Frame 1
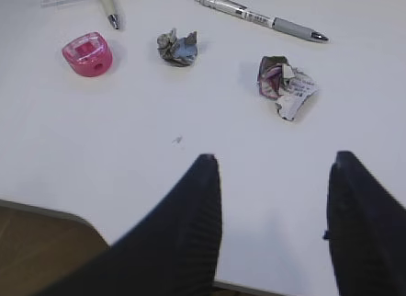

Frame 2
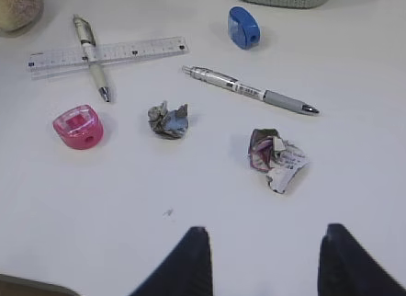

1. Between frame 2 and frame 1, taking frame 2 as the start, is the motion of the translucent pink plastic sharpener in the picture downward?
No.
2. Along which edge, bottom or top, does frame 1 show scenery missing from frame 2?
Bottom.
